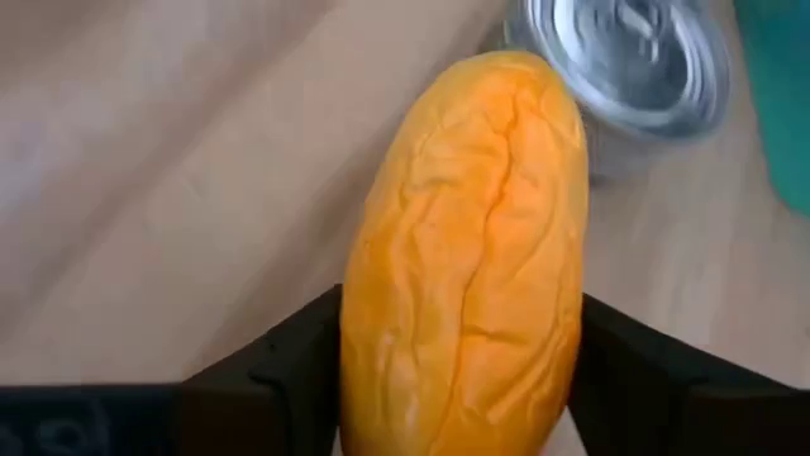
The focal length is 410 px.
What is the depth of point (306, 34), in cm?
14.0
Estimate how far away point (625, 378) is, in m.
0.07
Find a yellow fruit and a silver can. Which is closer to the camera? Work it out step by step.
Yellow fruit: pixel (460, 317), depth ≈ 6.9 cm
Silver can: pixel (634, 51), depth ≈ 13.7 cm
Depths: 6.9 < 13.7
Closer to the camera: yellow fruit
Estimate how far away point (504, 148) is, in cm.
7.9
